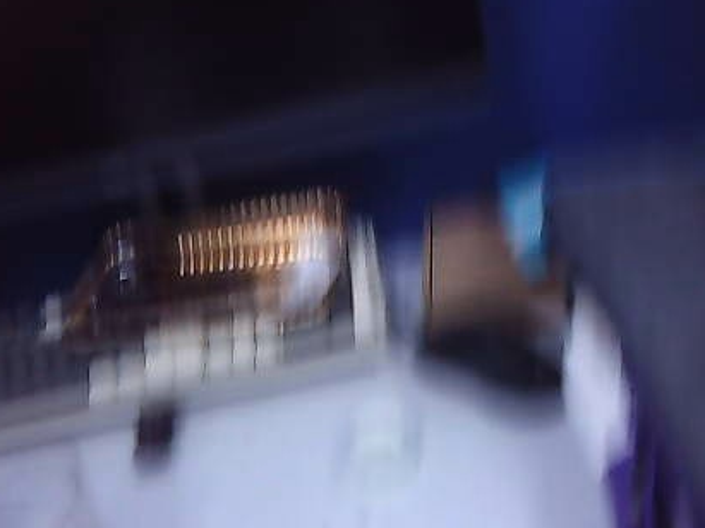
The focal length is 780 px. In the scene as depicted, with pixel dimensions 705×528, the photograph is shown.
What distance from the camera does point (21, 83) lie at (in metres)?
0.59

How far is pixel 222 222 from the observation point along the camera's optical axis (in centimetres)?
72.7

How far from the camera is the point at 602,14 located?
673 millimetres

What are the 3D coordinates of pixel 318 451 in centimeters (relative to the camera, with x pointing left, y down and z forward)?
(2.4, 13.0, 54.1)

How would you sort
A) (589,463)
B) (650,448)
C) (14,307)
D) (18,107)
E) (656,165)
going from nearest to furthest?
(650,448) → (589,463) → (656,165) → (18,107) → (14,307)

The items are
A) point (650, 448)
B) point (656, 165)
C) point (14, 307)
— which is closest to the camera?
point (650, 448)

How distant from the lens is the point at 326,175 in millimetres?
760

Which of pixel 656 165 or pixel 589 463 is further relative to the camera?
pixel 656 165

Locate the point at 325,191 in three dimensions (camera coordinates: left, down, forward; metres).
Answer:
(0.027, -0.072, 0.768)

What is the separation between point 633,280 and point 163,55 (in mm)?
371

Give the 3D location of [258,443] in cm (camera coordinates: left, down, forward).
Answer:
(6.8, 12.9, 56.5)

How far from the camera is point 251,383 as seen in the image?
0.62 m

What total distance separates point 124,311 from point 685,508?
46.0 centimetres

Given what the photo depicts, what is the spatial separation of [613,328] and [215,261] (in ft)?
1.21

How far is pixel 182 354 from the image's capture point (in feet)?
2.08

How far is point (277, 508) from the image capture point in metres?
0.50

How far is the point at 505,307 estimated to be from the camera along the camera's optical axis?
590 millimetres

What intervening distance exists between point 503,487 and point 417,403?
10.7 cm

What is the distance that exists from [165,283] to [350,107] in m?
0.23

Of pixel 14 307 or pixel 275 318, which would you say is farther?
pixel 14 307

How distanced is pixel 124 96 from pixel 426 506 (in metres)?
0.38

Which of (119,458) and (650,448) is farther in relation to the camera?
(119,458)

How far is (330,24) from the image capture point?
573 mm
